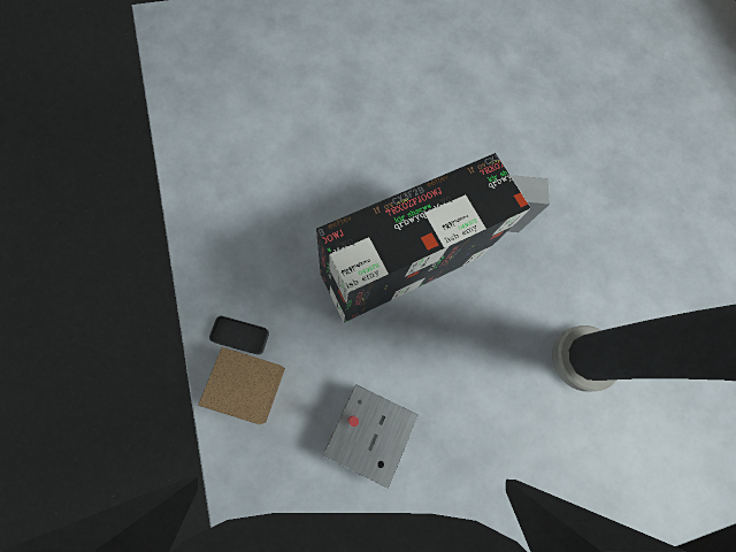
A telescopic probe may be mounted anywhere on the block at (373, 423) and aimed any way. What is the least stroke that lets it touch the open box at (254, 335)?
12.9 cm.

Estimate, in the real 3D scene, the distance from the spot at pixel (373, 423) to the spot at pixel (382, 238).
22.8 cm.

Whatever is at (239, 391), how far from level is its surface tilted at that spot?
0 deg.

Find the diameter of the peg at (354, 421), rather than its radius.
1.1 cm.

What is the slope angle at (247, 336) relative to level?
0 deg.

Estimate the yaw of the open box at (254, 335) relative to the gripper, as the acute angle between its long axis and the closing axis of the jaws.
14 deg.

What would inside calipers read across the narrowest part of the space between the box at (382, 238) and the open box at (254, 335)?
9.7 cm.

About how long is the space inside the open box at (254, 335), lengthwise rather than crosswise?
6.8 cm.

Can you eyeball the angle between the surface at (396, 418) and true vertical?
90 deg.

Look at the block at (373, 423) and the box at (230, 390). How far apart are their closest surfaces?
8.2 cm.

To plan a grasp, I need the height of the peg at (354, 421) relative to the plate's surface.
4.0 cm.

